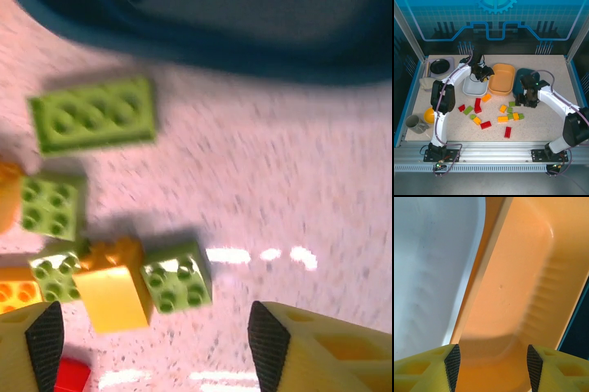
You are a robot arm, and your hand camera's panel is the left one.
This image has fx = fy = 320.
From the wrist camera view, is the teal bin located at (232,41) on the gripper's left side?
=> No.
For the green square located at (175,277), what's the left/right correction for the gripper?
=> Should be 1.1cm right.
Looking at the image, is the yellow brick located at (111,287) situated on the gripper's left or right?
=> Left!
